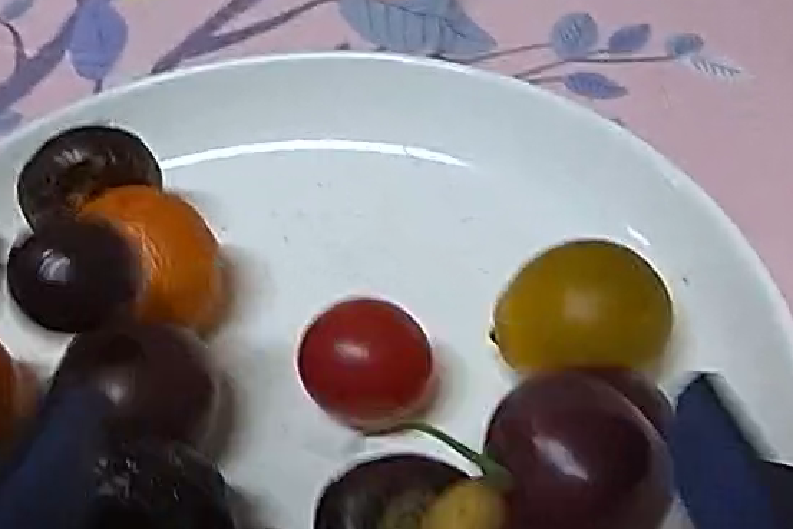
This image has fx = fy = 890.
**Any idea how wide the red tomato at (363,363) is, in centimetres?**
Looks like 3.0 centimetres.

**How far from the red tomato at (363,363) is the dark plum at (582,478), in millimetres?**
Around 59 millimetres, point to point.

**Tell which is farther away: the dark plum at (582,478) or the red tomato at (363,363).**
My answer is the red tomato.

